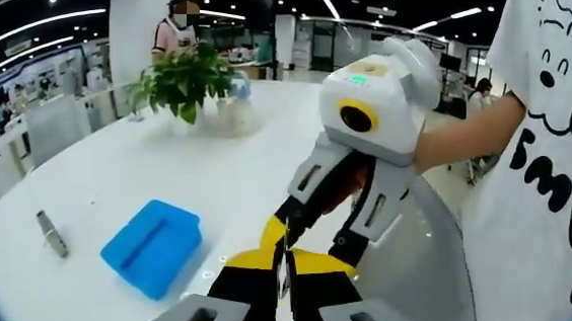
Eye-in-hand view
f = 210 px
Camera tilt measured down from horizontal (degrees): 32 degrees
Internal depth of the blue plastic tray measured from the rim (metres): 0.047 meters
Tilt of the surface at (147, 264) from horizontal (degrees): 0 degrees
